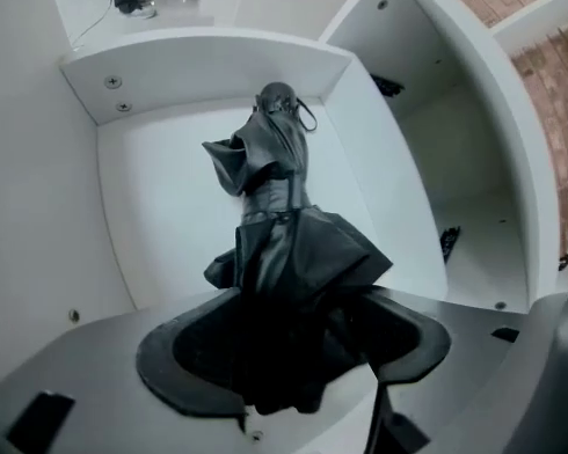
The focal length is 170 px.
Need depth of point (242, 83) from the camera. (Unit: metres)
0.144 metres
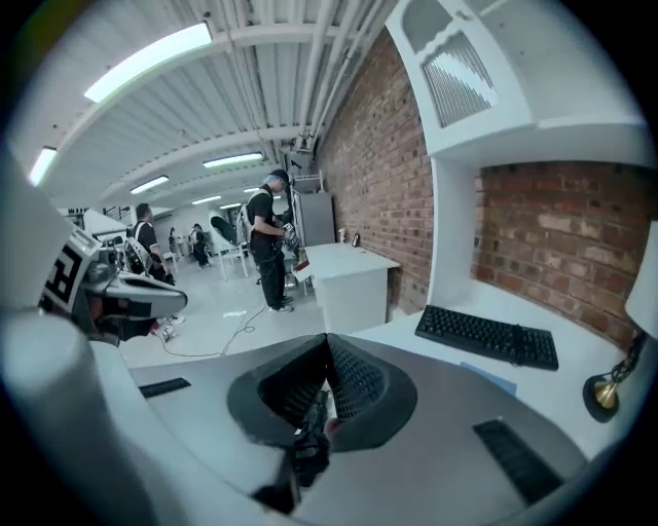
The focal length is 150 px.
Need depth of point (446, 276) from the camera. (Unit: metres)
0.463 metres
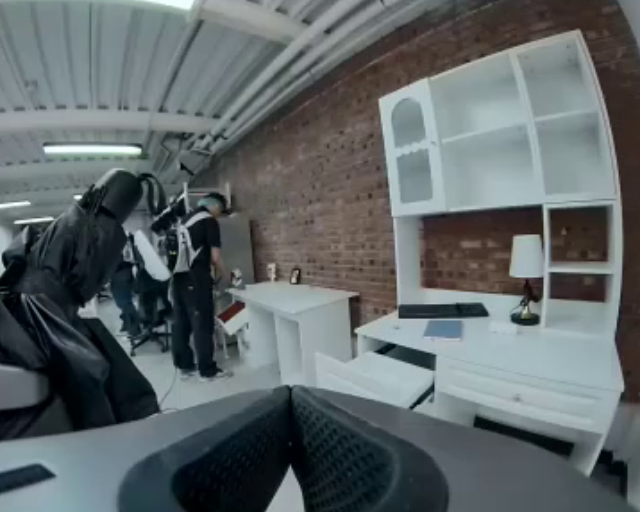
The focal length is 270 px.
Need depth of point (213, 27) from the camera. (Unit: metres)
1.638 metres
